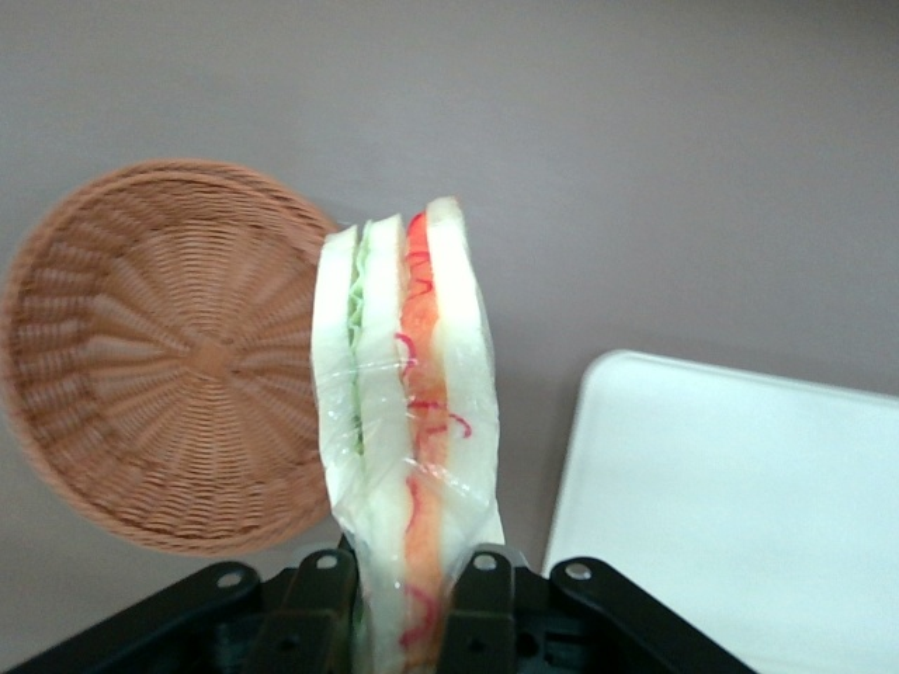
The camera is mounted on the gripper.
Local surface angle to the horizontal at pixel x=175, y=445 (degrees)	4°
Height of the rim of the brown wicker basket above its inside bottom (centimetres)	4.3 cm
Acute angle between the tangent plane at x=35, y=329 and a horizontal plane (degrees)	53°
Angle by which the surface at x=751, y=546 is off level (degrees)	0°
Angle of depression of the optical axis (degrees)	84°
